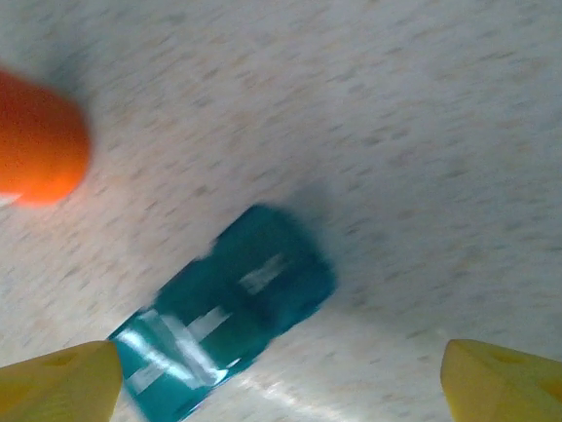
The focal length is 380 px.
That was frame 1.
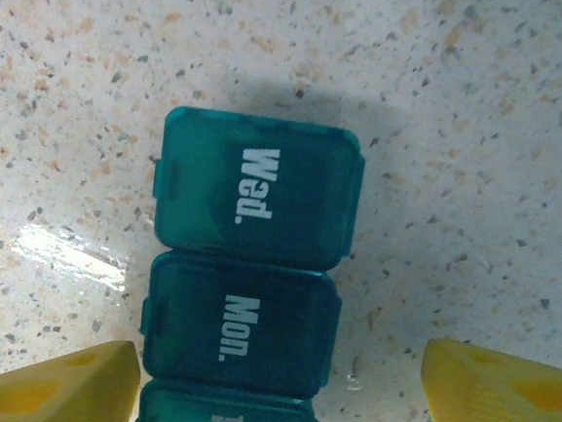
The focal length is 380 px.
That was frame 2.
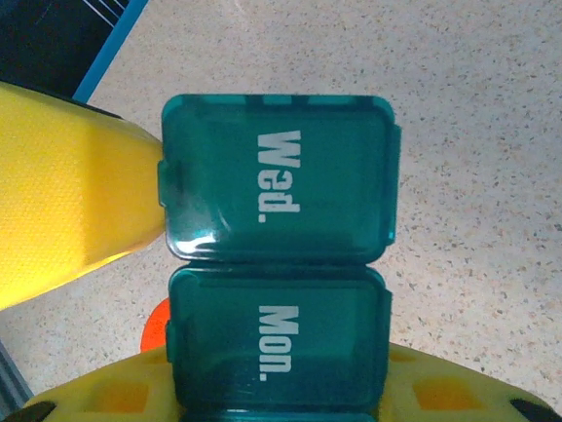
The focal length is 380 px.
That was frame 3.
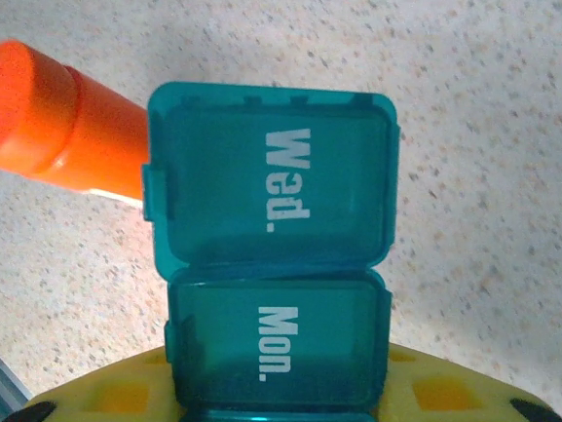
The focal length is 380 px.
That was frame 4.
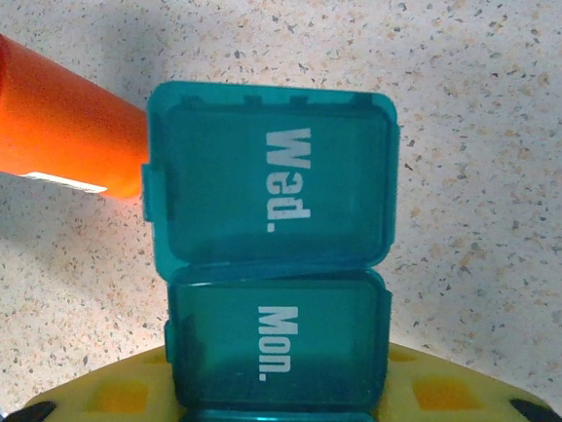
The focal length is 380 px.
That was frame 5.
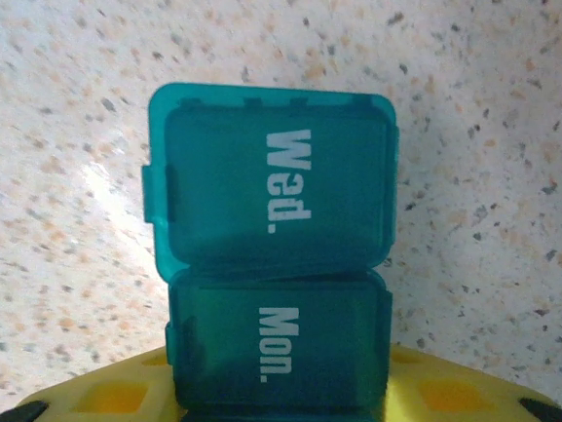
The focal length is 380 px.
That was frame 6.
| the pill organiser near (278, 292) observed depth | 6.7 centimeters |
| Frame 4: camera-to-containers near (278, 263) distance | 6.8 centimeters |
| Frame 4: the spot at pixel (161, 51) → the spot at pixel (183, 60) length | 2.5 centimeters |
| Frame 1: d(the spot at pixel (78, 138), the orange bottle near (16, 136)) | 3.1 centimeters |
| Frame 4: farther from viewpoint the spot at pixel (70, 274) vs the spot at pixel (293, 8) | The spot at pixel (70, 274) |
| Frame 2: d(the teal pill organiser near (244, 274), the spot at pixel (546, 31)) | 9.1 centimeters |
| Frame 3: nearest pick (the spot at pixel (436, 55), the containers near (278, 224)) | The containers near (278, 224) |
